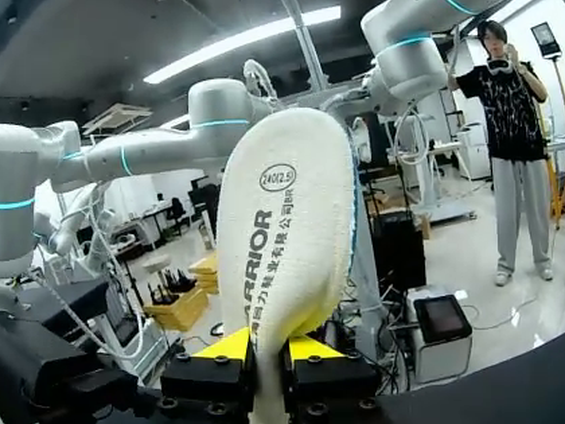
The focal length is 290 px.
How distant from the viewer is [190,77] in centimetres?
420.9

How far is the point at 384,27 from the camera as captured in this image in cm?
40.8

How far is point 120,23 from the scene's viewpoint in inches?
96.07

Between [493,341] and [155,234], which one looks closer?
[493,341]

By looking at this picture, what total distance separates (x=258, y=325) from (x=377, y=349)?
46.29 inches

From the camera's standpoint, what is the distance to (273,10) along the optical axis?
3149mm

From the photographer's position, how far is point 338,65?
477.5cm

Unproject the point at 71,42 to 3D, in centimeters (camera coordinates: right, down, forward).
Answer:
(-252.2, -213.9, 229.0)

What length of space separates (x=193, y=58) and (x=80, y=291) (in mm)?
2909

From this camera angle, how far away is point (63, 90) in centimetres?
309.7

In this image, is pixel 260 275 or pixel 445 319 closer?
pixel 260 275

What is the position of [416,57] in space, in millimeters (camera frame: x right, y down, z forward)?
(237, -275, 408)

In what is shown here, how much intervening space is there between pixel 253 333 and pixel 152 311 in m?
2.29

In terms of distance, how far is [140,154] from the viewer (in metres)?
0.50

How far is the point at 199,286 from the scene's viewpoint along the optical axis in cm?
237.4

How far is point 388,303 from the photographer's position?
1.15m

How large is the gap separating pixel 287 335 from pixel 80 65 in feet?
14.44

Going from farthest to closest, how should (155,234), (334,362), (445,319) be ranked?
1. (155,234)
2. (445,319)
3. (334,362)

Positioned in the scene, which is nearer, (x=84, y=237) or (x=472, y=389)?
(x=472, y=389)

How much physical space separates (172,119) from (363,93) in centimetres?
498.8

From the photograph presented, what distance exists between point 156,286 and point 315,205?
8.631 feet

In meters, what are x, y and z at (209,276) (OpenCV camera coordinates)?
(-0.709, 0.623, 2.646)

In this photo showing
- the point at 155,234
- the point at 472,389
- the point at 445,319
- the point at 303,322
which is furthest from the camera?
the point at 155,234
